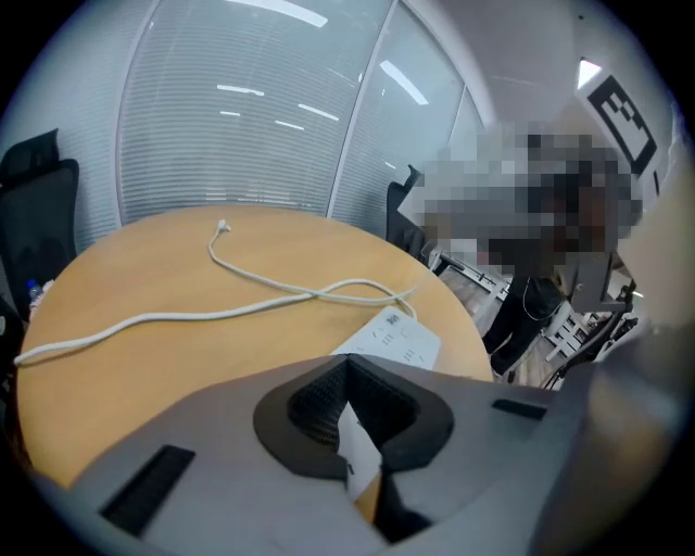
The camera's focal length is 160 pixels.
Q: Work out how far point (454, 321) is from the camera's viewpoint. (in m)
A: 0.283 metres
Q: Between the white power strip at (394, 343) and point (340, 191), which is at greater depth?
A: point (340, 191)
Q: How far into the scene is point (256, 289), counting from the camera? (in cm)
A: 21.9 centimetres
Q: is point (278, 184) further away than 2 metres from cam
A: no
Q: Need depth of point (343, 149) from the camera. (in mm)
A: 758 millimetres
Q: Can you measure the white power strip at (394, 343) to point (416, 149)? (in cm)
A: 143.8 centimetres
